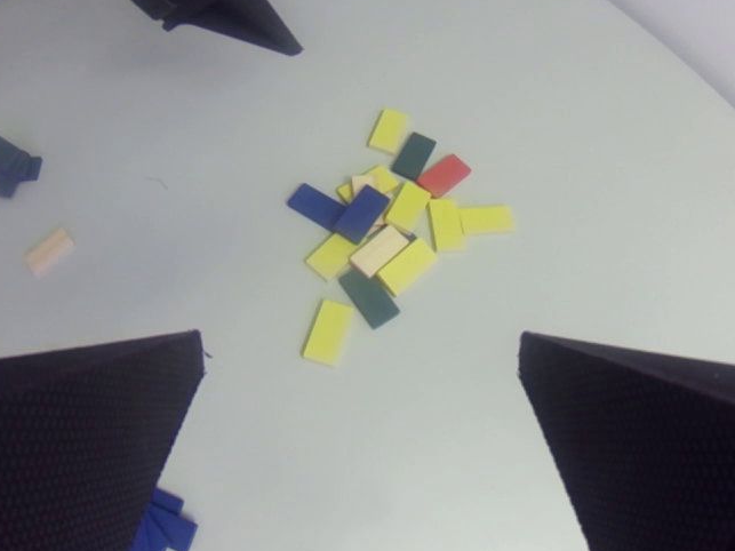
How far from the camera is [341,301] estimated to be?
348mm

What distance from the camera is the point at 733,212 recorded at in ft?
1.370

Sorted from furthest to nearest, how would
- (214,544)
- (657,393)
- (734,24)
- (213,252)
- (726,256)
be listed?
1. (734,24)
2. (726,256)
3. (213,252)
4. (214,544)
5. (657,393)

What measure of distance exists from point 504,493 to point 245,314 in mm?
203

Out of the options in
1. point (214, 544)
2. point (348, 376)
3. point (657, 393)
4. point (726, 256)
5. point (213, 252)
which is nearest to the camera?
point (657, 393)

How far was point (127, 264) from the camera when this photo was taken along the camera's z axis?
0.342 meters

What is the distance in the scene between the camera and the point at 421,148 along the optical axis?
0.402m

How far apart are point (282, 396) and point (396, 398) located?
0.231ft

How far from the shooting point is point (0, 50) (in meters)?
0.415

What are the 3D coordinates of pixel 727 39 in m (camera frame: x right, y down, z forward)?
(0.427, -0.262, 0.460)

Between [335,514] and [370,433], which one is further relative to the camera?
[370,433]

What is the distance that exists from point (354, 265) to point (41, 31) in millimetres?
423

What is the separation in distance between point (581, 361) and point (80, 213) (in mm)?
374

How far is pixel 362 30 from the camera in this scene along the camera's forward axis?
0.460 m

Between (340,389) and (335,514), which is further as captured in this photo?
(340,389)

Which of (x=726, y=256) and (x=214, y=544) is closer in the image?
(x=214, y=544)

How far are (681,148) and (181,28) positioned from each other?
0.509 meters

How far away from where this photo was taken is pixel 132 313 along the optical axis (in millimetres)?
328

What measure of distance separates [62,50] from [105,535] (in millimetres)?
507

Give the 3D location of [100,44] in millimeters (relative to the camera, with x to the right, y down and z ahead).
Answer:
(-264, -219, 427)

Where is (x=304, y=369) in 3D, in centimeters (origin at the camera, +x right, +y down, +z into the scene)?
(-3.9, 6.0, 32.7)

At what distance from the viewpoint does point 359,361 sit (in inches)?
13.08

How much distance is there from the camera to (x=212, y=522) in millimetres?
281
